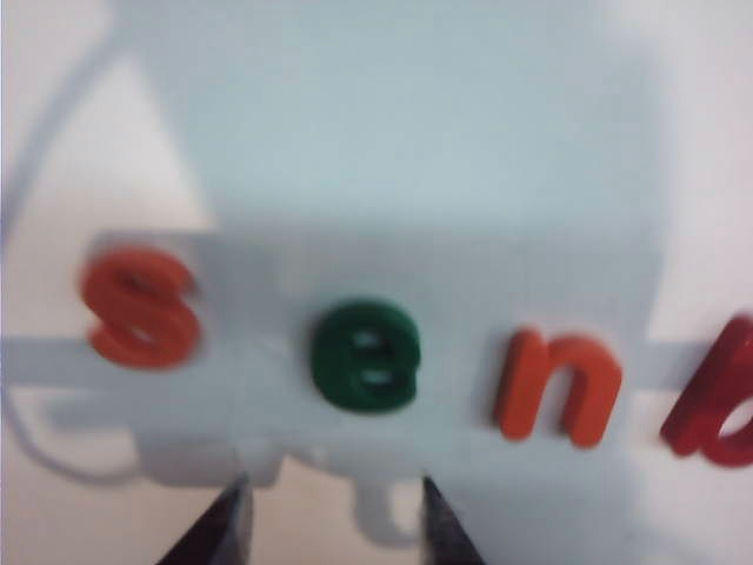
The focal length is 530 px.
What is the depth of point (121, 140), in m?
0.093
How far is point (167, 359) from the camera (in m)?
0.107
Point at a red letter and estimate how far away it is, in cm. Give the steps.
Position in the image: (132, 288)
Edge pixels: (130, 247), (149, 368)
Size in the image = √((149 − 130)² + (368 − 247)²) = 122 px
True size ≈ 2.5 cm
Distance from the camera = focal length × true size ÷ size in the image = 530 × 2.5 ÷ 122 = 10.9 cm
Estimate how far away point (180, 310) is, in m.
0.105
